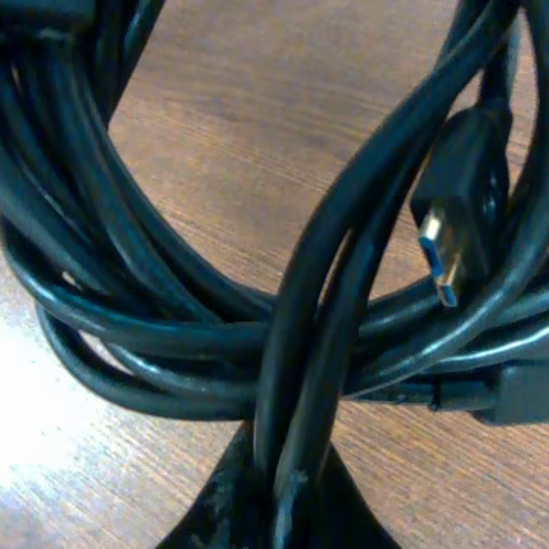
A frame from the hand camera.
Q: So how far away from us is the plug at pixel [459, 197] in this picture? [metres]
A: 0.070 m.
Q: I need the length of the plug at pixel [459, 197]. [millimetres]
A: 32 mm.
